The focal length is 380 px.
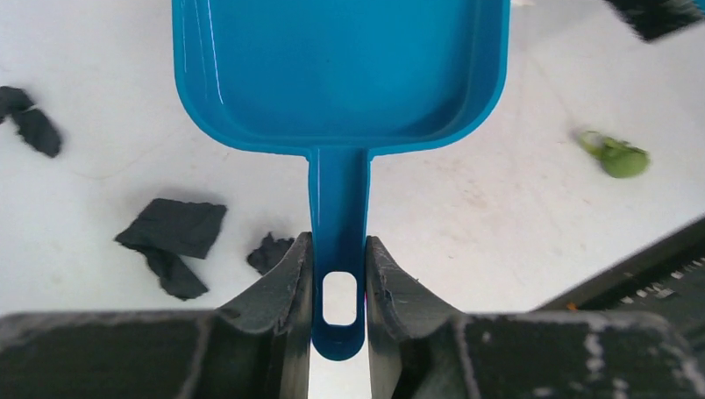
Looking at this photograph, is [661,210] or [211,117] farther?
[661,210]

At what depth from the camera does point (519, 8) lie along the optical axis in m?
0.36

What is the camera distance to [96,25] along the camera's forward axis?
387mm

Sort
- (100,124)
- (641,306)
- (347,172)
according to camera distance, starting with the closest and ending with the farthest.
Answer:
(347,172), (641,306), (100,124)

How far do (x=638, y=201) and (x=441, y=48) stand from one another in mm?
294

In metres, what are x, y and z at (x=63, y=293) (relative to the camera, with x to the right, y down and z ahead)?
(-0.282, 0.091, 0.360)

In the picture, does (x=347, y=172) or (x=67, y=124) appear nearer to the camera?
(x=347, y=172)

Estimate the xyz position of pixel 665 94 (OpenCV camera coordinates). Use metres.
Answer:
(0.283, -0.095, 0.340)

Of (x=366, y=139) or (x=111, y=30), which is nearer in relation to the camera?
(x=366, y=139)

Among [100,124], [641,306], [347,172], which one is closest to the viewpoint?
[347,172]

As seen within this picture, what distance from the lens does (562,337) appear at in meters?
0.03

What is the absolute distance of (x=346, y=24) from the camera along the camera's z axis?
5.70 inches

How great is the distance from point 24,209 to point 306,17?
0.40m

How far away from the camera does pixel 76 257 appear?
36.3cm

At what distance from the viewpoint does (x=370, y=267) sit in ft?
0.36

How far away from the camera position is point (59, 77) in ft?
1.26

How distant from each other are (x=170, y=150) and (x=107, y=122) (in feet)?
0.25

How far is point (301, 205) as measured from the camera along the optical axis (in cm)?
35.2

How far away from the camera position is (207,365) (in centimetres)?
3.1

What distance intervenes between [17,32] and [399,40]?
0.46m

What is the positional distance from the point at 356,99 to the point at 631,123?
0.32 m

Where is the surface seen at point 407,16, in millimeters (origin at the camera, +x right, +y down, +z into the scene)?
(21, -71, 145)

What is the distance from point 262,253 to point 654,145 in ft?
1.18
